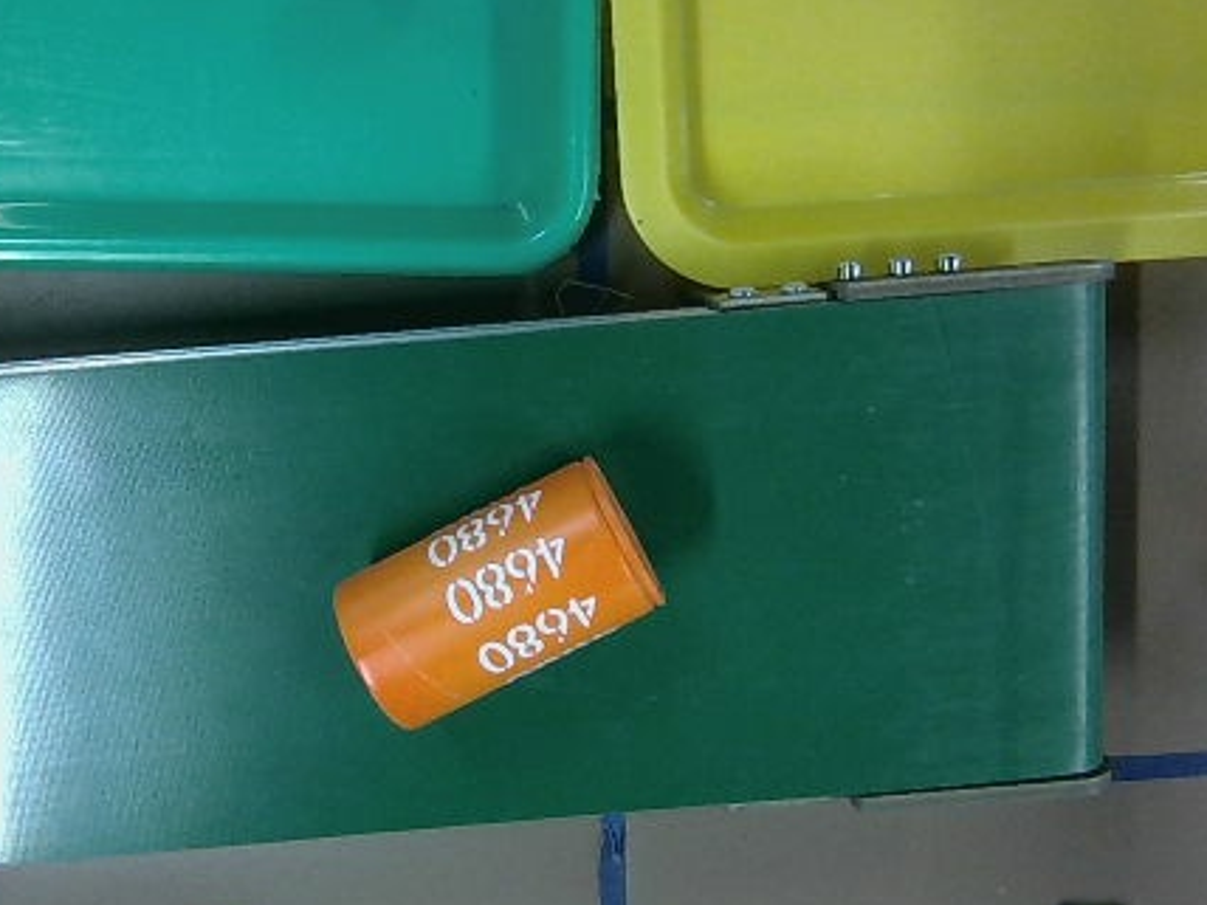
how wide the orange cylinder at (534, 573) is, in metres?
0.045
